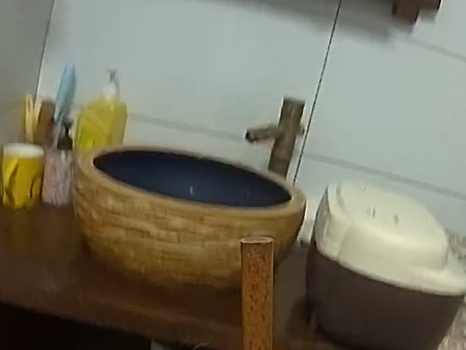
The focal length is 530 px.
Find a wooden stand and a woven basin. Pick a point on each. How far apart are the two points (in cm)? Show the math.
Wooden stand: pixel (48, 278), depth ≈ 72.1 cm
Woven basin: pixel (188, 216), depth ≈ 69.2 cm
Difference across the image ≈ 22.6 cm
Depth difference = 72.1 − 69.2 = 2.9 cm
Distance = √(difference across the image² + depth difference²) = √(22.6² + 2.9²) = 22.8 cm
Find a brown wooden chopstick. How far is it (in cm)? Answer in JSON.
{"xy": [257, 329], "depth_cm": 11.1}
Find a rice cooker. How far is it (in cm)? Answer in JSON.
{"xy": [384, 259], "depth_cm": 65.8}
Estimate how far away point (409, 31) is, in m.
1.006
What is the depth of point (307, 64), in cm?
103.1
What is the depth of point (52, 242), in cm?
82.5
